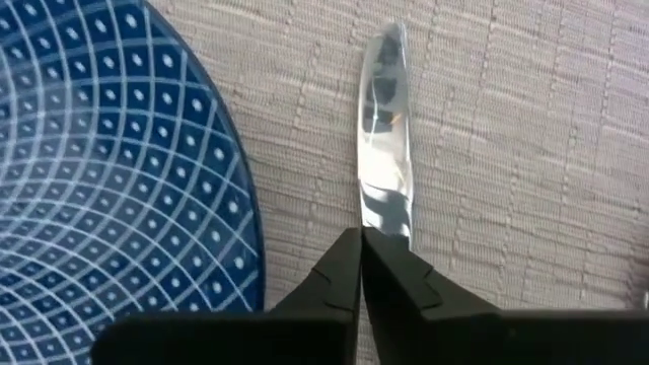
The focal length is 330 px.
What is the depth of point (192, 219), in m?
0.102
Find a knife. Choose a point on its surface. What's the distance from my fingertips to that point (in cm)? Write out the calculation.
Where the fingertips would meet: at (357, 240), depth ≈ 10.9 cm
Knife: at (385, 132), depth ≈ 12.3 cm
Forward = object depth − fingertip depth = 12.3 − 10.9 = 1.4 cm
Right of the fingertips ≈ 1.2 cm
Down from the fingertips ≈ -3.8 cm
Total distance = √(forward² + right² + down²) = √(1.4² + 1.2² + (-3.8)²) = 4.2 cm
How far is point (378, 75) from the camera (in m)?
0.124
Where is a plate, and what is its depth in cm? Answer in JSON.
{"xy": [112, 173], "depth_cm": 10.3}
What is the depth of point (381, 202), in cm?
12.0
